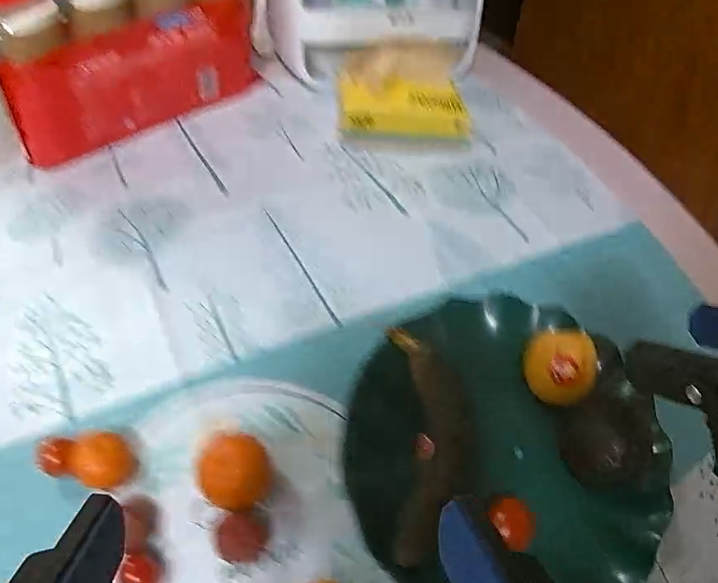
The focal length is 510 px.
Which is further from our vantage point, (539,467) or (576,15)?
(576,15)

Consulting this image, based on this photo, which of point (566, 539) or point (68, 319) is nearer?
point (566, 539)

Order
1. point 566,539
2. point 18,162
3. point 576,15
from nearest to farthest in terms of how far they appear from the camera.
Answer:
point 566,539 < point 18,162 < point 576,15

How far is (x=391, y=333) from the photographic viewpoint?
33.0 centimetres

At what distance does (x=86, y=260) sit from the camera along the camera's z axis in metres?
0.39

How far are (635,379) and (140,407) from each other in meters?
0.29

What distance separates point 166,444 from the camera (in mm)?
298

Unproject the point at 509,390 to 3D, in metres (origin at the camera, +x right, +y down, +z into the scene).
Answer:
(0.107, 0.066, 0.340)

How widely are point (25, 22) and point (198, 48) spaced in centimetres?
18.8

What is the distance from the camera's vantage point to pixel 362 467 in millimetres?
280

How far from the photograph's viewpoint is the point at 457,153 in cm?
52.9

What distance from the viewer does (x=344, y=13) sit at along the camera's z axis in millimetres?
507

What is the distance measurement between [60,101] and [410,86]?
13.81 inches

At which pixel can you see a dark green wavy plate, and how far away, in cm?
[638, 560], 25.4 cm

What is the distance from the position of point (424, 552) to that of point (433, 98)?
1.390 ft

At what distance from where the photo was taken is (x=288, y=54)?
0.57m

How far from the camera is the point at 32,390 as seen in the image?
0.31m

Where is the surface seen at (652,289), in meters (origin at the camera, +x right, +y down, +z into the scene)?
(0.288, -0.013, 0.438)
